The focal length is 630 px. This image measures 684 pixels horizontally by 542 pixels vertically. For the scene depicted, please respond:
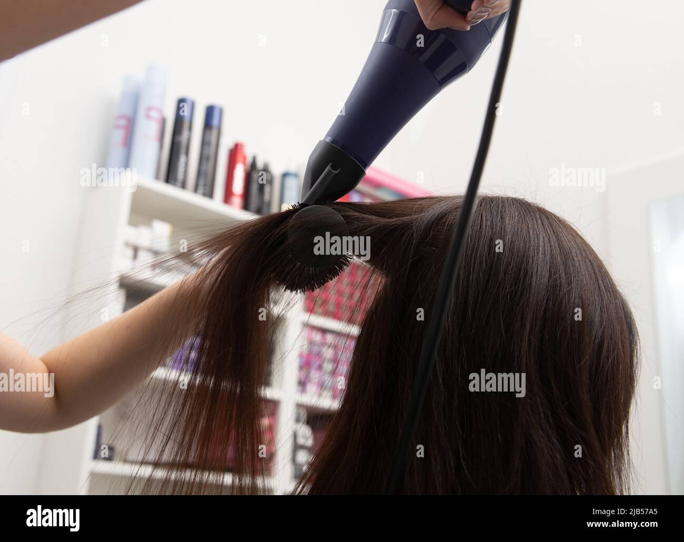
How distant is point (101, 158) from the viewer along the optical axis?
5.68 feet

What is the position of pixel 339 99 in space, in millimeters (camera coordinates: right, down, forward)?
(-9, -651, 2396)

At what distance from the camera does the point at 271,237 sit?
544 millimetres

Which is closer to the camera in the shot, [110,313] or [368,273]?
[368,273]

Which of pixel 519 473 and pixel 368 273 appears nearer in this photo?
pixel 519 473

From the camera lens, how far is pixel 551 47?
2061mm

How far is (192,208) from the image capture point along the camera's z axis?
168 cm

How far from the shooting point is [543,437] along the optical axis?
1.53ft

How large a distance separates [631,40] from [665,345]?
0.92m

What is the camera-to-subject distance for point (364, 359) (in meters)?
0.53

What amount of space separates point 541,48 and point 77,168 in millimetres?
1497

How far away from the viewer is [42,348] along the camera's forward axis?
1451 millimetres

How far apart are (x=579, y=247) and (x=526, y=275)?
8 centimetres

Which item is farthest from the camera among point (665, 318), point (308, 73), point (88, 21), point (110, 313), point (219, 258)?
point (308, 73)

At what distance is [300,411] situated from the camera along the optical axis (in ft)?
5.83

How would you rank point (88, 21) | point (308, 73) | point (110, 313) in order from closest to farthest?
point (88, 21) → point (110, 313) → point (308, 73)

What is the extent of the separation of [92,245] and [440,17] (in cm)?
131

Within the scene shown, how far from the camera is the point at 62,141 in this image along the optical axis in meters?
1.67

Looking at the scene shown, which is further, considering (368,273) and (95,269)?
(95,269)

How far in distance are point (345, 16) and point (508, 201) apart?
6.99ft

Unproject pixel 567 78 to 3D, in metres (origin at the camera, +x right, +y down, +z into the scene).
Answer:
(0.72, -0.61, 2.00)

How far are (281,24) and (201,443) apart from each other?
1.96 m

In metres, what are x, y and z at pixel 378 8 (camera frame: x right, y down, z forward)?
(0.15, -1.06, 2.56)
